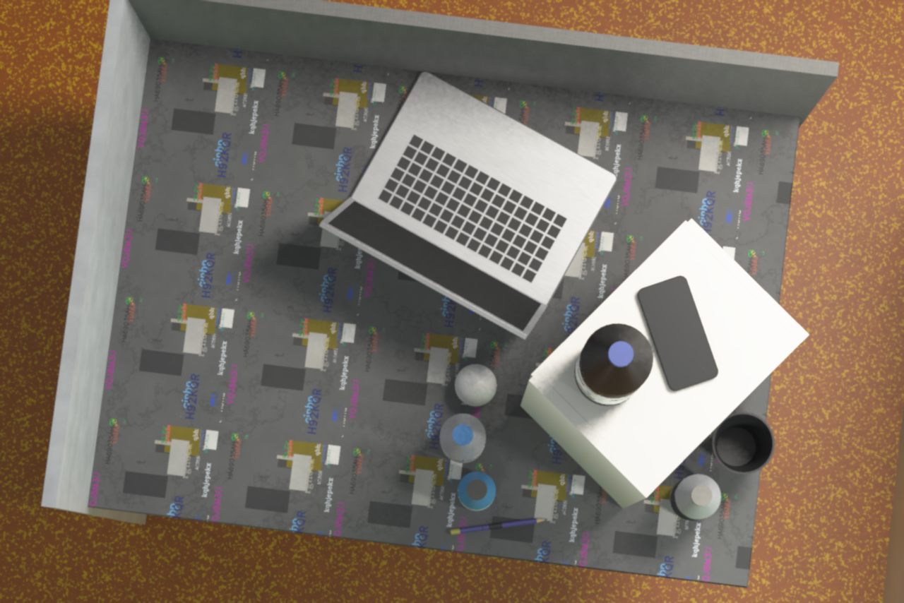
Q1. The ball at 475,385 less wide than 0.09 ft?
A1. nope

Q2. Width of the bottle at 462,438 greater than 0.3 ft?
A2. nope

